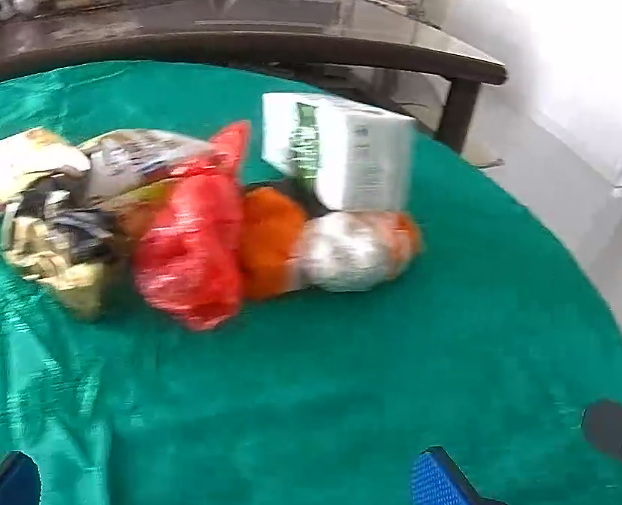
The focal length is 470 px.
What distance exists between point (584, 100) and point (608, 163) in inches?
13.36

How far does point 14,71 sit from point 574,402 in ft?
1.87

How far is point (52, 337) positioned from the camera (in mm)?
176

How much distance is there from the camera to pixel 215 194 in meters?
0.21

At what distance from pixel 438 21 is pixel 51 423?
3.22 m

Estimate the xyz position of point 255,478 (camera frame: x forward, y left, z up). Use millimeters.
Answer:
(150, 18, -80)

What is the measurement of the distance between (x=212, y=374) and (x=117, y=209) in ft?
0.32

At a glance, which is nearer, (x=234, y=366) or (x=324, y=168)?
(x=234, y=366)

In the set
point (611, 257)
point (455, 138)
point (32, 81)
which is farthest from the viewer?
point (611, 257)

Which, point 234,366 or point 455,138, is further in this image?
point 455,138

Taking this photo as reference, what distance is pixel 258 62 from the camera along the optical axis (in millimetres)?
550

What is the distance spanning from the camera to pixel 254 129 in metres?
0.37

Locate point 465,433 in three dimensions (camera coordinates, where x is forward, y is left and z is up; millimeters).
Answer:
(184, -70, -75)

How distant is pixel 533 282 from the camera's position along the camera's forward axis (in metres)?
0.29

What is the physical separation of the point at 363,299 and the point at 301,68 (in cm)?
96.0

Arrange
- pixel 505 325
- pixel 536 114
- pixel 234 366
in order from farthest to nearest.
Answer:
pixel 536 114, pixel 505 325, pixel 234 366

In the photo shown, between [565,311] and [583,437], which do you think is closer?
[583,437]

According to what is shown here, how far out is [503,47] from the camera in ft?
7.93

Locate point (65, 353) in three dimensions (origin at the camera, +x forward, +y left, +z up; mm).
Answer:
(171, 102, -41)

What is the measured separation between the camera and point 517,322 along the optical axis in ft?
0.82

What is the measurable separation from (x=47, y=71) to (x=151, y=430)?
445 mm

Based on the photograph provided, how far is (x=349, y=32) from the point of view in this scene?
0.63 metres

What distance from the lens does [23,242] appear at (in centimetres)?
18.8
